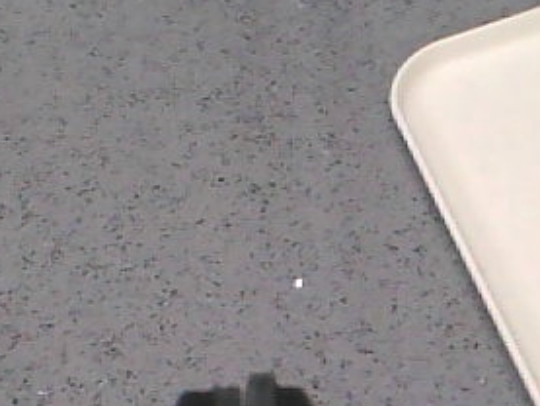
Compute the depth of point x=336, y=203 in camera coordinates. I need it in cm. Close to 42.1 centimeters.
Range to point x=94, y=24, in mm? 519 millimeters or so.
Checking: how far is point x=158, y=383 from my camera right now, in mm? Looks like 383 millimeters.
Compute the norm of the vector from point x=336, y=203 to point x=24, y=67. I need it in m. They're about 0.197 meters apart.
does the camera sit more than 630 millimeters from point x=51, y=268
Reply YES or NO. NO
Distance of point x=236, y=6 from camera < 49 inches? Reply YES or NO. YES
